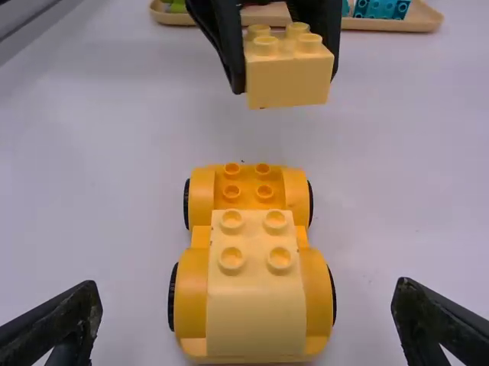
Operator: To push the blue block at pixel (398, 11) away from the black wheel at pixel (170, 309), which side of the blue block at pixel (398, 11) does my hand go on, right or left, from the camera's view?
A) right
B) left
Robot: B) left
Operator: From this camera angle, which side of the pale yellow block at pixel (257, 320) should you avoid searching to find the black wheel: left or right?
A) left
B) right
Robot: B) right
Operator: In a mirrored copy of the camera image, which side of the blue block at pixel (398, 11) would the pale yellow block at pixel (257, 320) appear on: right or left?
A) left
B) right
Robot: B) right
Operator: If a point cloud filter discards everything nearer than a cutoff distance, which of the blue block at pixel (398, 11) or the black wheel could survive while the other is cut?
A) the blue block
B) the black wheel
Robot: A) the blue block
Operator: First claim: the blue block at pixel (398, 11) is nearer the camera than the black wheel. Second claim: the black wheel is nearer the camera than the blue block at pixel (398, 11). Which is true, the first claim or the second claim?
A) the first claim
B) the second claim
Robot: B) the second claim
